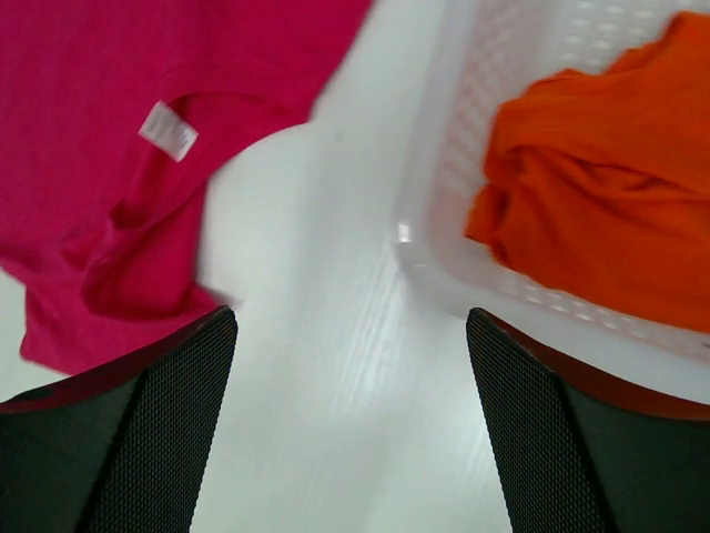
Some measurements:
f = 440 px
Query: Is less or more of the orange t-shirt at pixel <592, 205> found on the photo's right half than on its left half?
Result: More
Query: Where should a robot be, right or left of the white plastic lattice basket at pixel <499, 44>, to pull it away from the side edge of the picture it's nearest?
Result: Left
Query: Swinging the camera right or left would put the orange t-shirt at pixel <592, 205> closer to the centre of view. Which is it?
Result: Right
